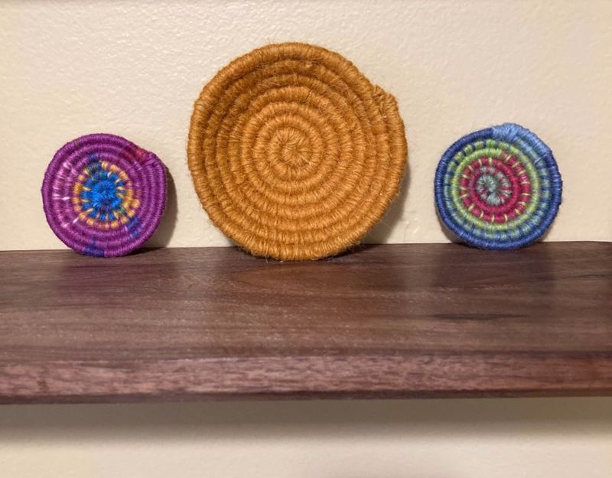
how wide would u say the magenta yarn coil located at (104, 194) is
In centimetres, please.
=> Approximately 8 centimetres.
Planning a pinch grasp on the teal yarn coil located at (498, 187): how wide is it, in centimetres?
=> Approximately 8 centimetres.
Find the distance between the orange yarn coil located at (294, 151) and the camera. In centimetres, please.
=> Approximately 56 centimetres.
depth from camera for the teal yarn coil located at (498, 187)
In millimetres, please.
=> Approximately 565 millimetres.
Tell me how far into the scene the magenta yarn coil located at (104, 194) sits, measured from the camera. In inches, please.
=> Approximately 22 inches.
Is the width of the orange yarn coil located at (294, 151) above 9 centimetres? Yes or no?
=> Yes.
